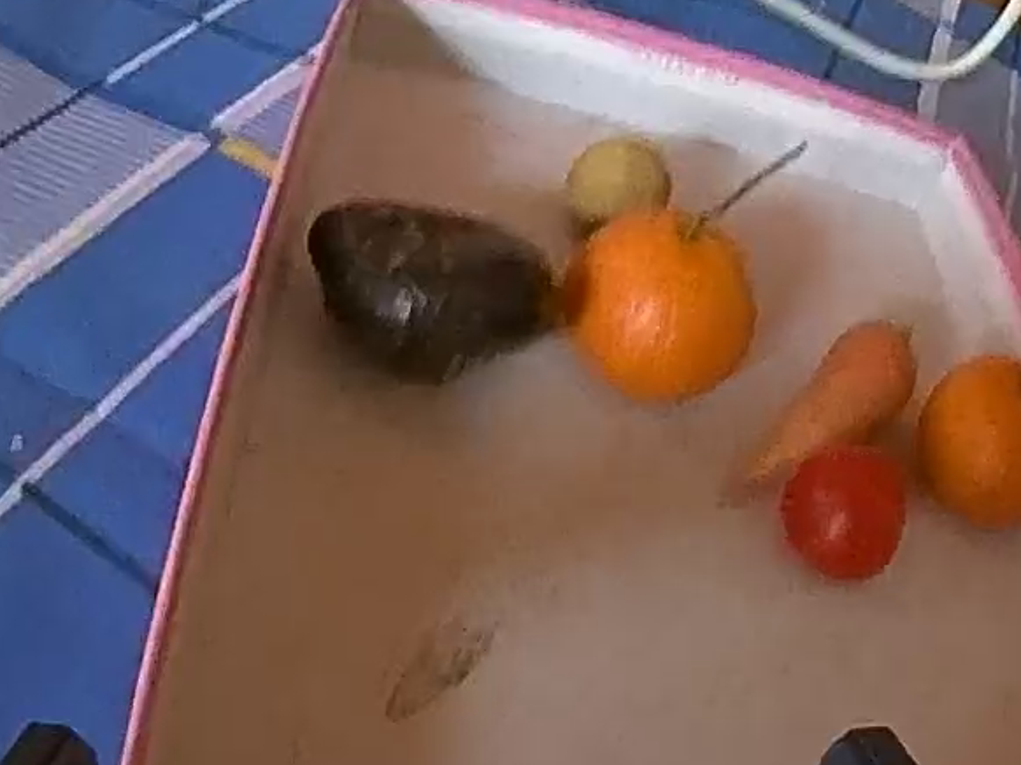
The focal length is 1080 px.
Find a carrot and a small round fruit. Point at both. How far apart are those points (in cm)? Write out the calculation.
Carrot: pixel (867, 369), depth ~ 23.2 cm
Small round fruit: pixel (848, 495), depth ~ 20.1 cm
Difference across the image ~ 3.2 cm
Depth difference = 23.2 - 20.1 = 3.1 cm
Distance = sqrt(difference across the image**2 + depth difference**2) = sqrt(3.2**2 + 3.1**2) = 4.5 cm
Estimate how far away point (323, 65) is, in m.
0.242
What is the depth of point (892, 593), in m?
0.215
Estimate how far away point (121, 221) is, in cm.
23.7
